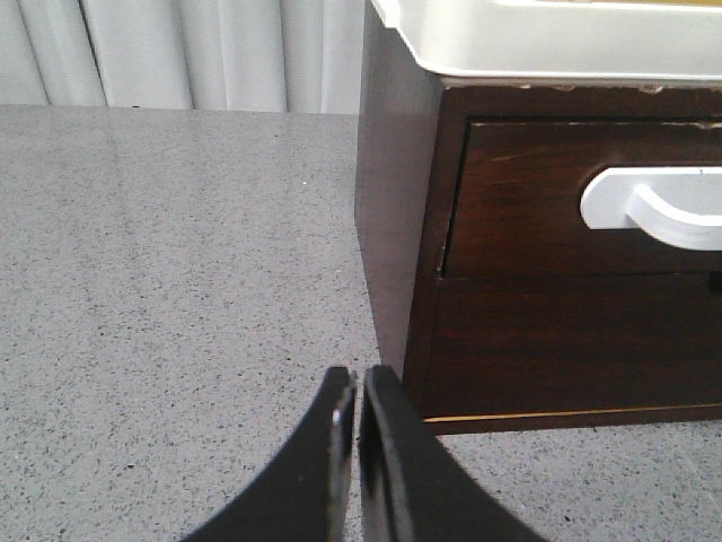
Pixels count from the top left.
**Question:** Right or left: which way to slide the gripper toward the drawer located at (517, 225)?
**Answer:** In this image, the drawer located at (517, 225) sits on the gripper's right.

**Question:** Is the white handle located at (670, 202) on the gripper's right or left side?
**Answer:** Horizontally, the white handle located at (670, 202) is offset from the gripper to the right.

**Question:** If the hand keeps moving straight where it points, how far until the fingertips are level with the white handle located at (670, 202)? Roughly is fine.
**Answer:** The remaining forward travel before the fingers are even with the white handle located at (670, 202) is 14 cm.

**Question:** After going 9 cm forward, am I still short of the drawer located at (517, 225)? Return a boolean.
**Answer:** True

